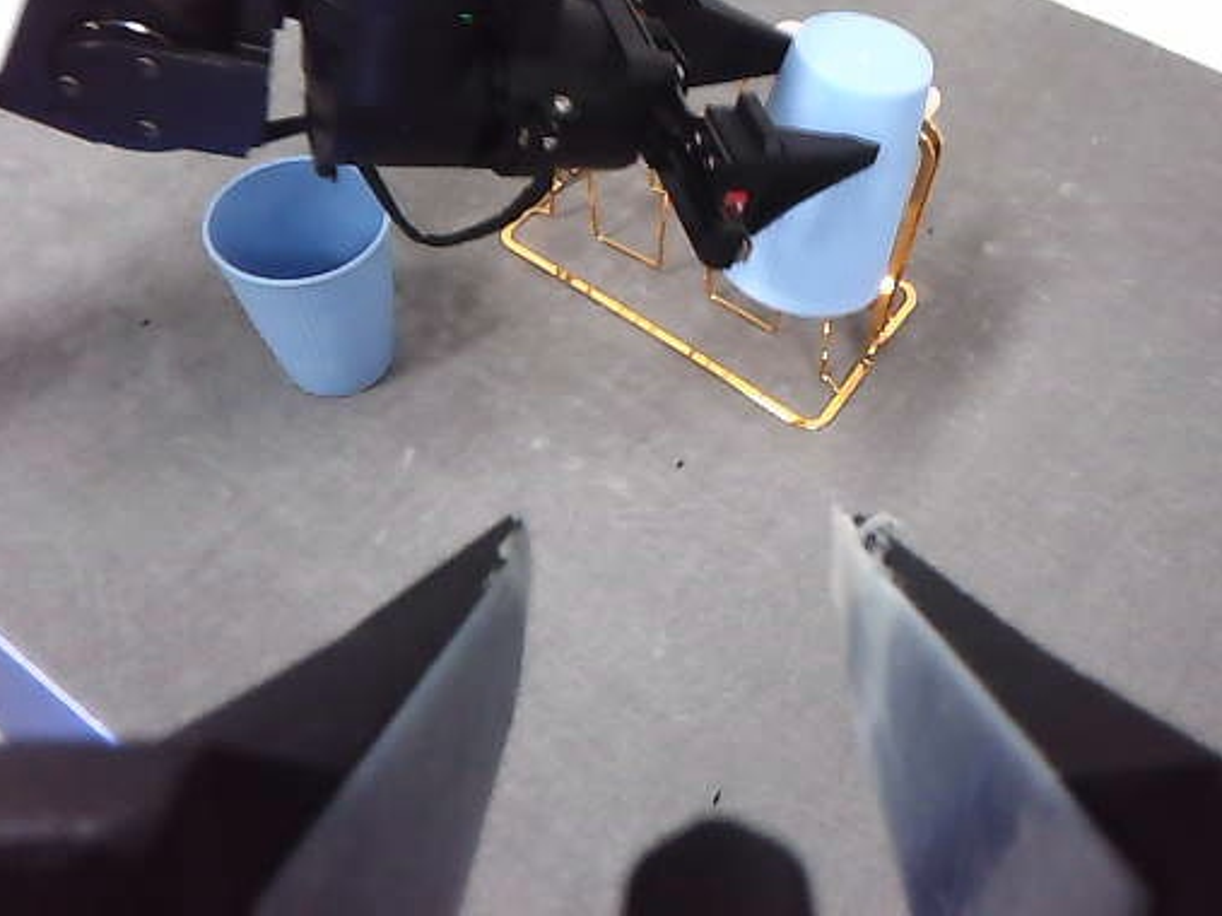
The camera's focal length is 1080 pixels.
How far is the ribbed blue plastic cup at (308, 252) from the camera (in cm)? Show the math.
Physical size: about 12.0 cm
Edges: (255, 168), (383, 372)
Size in the image = sqrt((383 - 255)^2 + (372 - 168)^2) = 241 px
Depth = focal length * physical size / size in the image = 1080 * 12.0 / 241 = 53.8 cm
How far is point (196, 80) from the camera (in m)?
0.318
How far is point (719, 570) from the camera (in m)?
0.530
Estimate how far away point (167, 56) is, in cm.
30.9
